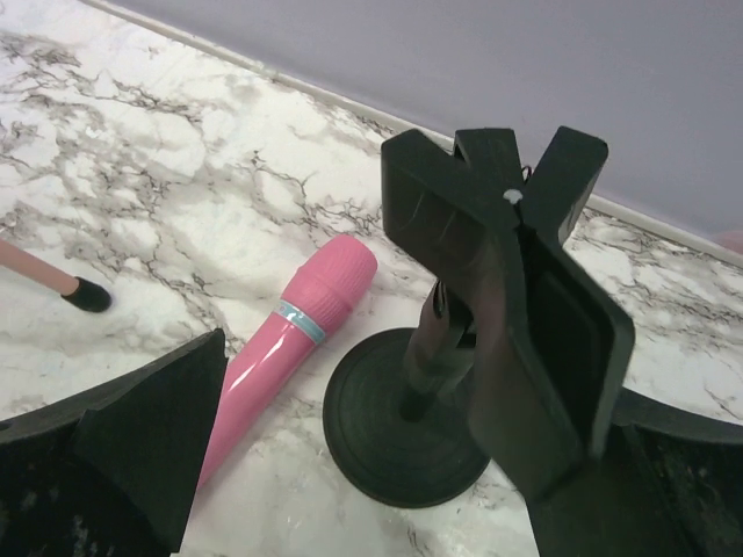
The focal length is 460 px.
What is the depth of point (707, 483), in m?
0.052
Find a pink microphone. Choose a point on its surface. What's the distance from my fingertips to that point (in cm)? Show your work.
Where the fingertips would meet: at (357, 341), depth: about 14.9 cm
Pink microphone: at (329, 284), depth: about 28.3 cm
Ahead = object depth - fingertip depth = 28.3 - 14.9 = 13.4 cm
Right of the fingertips: about -2.3 cm
Down from the fingertips: about -1.8 cm
Total distance = sqrt(ahead^2 + right^2 + down^2) = sqrt(13.4^2 + (-2.3)^2 + (-1.8)^2) = 13.7 cm
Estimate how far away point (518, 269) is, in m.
0.079
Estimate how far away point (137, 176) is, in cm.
36.9
